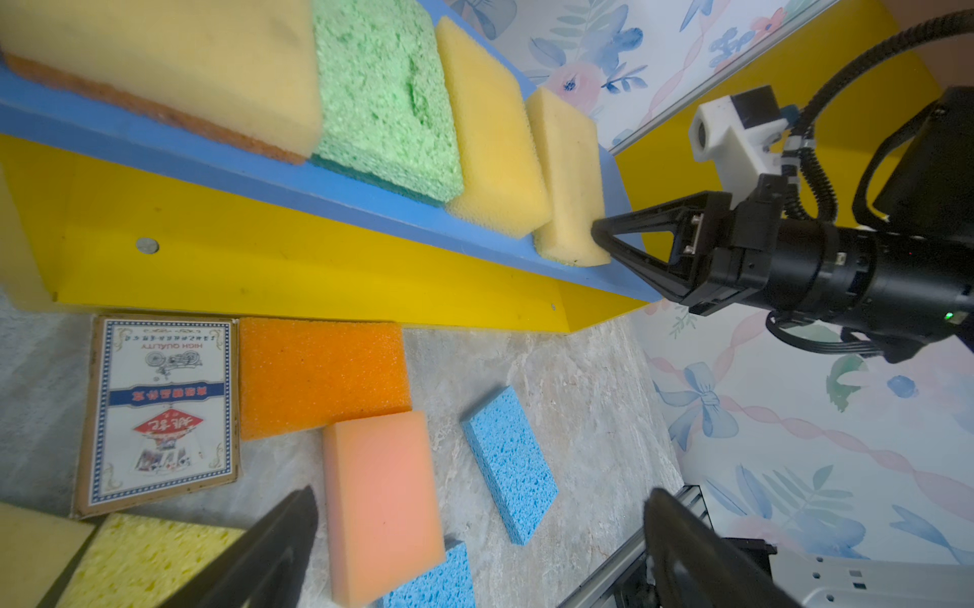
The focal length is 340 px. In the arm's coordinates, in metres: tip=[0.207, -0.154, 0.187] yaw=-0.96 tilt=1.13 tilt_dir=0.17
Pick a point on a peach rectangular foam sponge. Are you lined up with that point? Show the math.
Peach rectangular foam sponge: pixel (380, 482)
Going straight down, the gripper lands at: (288, 510)
Gap right in the image ≈ 0.053 m
Gap up in the image ≈ 0.016 m
Image right, in the arm's axes = (cos(yaw), sin(yaw)) = (cos(-0.96), sin(-0.96)) = (0.574, -0.819)
Image up, in the arm's axes = (-sin(yaw), cos(yaw)) = (0.819, 0.574)
Move = gap right × image right + gap up × image up = 0.053 × (0.574, -0.819) + 0.016 × (0.819, 0.574) = (0.044, -0.034) m
Goal = tip + move = (0.207, -0.154) + (0.044, -0.034) = (0.251, -0.188) m
Distance to move = √(0.044² + (-0.034)²) = 0.056 m
Lined up (within 0.02 m)? 0.056 ≥ 0.02, so no
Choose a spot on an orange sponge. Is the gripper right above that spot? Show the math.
Orange sponge: pixel (322, 372)
Going straight down, the gripper lands at: (288, 510)
Gap right in the image ≈ 0.003 m
Gap up in the image ≈ 0.080 m
Image right, in the arm's axes = (cos(yaw), sin(yaw)) = (cos(-0.96), sin(-0.96)) = (0.574, -0.819)
Image up, in the arm's axes = (-sin(yaw), cos(yaw)) = (0.819, 0.574)
Move = gap right × image right + gap up × image up = 0.003 × (0.574, -0.819) + 0.080 × (0.819, 0.574) = (0.067, 0.043) m
Goal = tip + move = (0.207, -0.154) + (0.067, 0.043) = (0.274, -0.111) m
Distance to move = √(0.067² + 0.043²) = 0.080 m
Lined up (within 0.02 m)? 0.080 ≥ 0.02, so no
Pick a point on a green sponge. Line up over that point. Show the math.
Green sponge: pixel (390, 136)
Going straight down, the gripper lands at: (288, 510)
Gap right in the image ≈ -0.035 m (as if seen from straight overhead; perspective puts the point's pixel right of the landing spot)
Gap up in the image ≈ 0.132 m
Image right, in the arm's axes = (cos(yaw), sin(yaw)) = (cos(-0.96), sin(-0.96)) = (0.574, -0.819)
Image up, in the arm's axes = (-sin(yaw), cos(yaw)) = (0.819, 0.574)
Move = gap right × image right + gap up × image up = -0.035 × (0.574, -0.819) + 0.132 × (0.819, 0.574) = (0.088, 0.104) m
Goal = tip + move = (0.207, -0.154) + (0.088, 0.104) = (0.295, -0.050) m
Distance to move = √(0.088² + 0.104²) = 0.136 m
Already lined up (within 0.02 m)? 0.136 ≥ 0.02, so no
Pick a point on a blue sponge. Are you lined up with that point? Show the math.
Blue sponge: pixel (498, 431)
Going straight down, the gripper lands at: (288, 510)
Gap right in the image ≈ 0.181 m
Gap up in the image ≈ 0.063 m
Image right, in the arm's axes = (cos(yaw), sin(yaw)) = (cos(-0.96), sin(-0.96)) = (0.574, -0.819)
Image up, in the arm's axes = (-sin(yaw), cos(yaw)) = (0.819, 0.574)
Move = gap right × image right + gap up × image up = 0.181 × (0.574, -0.819) + 0.063 × (0.819, 0.574) = (0.155, -0.112) m
Goal = tip + move = (0.207, -0.154) + (0.155, -0.112) = (0.362, -0.266) m
Distance to move = √(0.155² + (-0.112)²) = 0.191 m
Lined up (within 0.02 m)? 0.191 ≥ 0.02, so no
